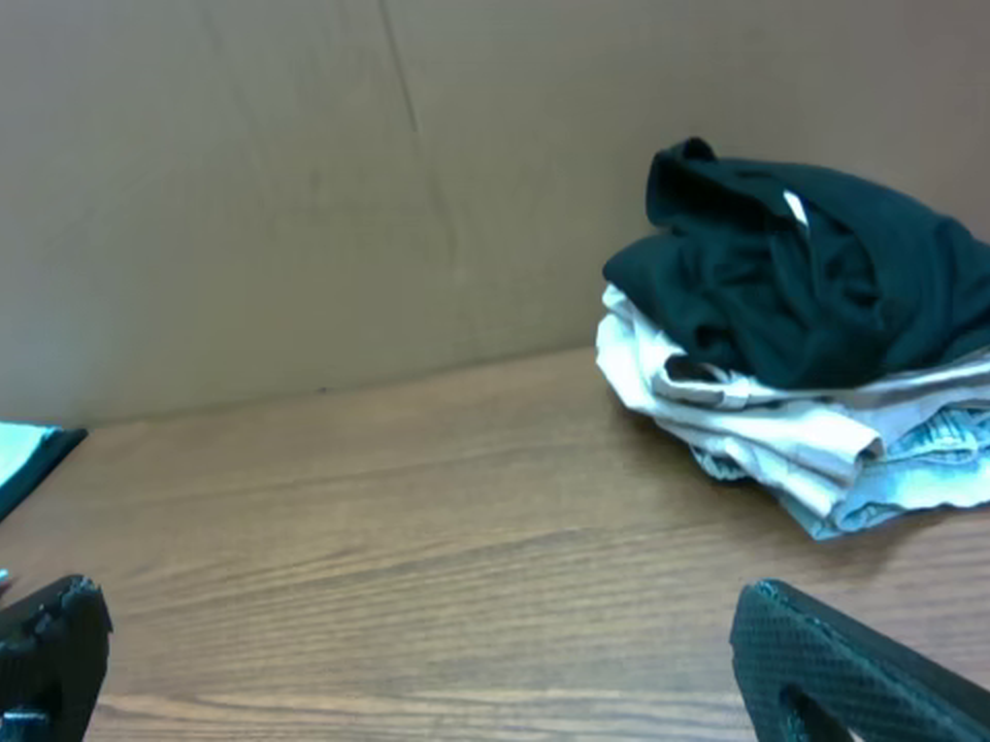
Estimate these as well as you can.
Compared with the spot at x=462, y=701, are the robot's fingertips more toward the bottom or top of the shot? Top
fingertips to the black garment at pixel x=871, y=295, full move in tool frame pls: Right by 9.9 inches, down by 1.8 inches and forward by 11.2 inches
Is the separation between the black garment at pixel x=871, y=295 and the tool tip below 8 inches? Nope
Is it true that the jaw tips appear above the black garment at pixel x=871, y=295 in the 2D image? Nope
